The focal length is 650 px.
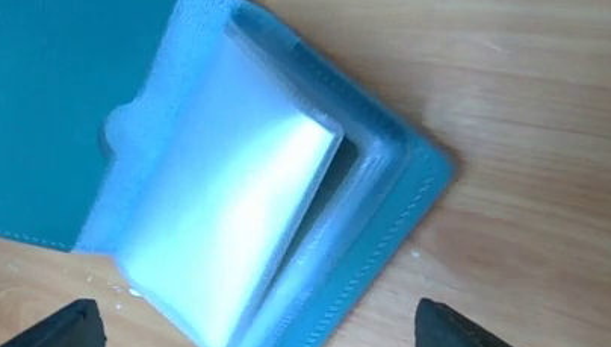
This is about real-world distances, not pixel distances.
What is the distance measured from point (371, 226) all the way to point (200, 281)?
0.185ft

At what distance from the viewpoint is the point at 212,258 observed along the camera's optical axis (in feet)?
0.631

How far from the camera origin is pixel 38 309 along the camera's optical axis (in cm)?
27.9

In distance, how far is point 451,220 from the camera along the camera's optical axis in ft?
0.584

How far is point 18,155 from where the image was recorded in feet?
0.638

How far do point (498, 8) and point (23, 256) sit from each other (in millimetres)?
220

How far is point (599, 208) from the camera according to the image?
0.159m

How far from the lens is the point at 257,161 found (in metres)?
0.177

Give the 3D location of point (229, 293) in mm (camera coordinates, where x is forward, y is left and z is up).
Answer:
(193, 23, -36)

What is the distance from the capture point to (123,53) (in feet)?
0.630

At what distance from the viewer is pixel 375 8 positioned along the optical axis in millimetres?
182

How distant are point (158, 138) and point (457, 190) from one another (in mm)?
93

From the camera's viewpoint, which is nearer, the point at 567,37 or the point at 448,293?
the point at 567,37

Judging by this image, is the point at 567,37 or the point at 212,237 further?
the point at 212,237

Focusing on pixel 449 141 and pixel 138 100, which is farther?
pixel 138 100

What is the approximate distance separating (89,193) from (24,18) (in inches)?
2.33

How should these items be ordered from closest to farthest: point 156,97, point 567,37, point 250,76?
point 567,37 < point 250,76 < point 156,97

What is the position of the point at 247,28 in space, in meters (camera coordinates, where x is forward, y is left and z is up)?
(0.186, 0.017, 0.040)

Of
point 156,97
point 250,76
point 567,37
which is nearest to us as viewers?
point 567,37

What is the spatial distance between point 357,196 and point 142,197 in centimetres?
7.8

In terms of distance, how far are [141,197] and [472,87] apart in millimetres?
109

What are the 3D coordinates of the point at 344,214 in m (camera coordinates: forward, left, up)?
(0.178, -0.010, -0.011)

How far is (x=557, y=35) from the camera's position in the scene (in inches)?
6.28
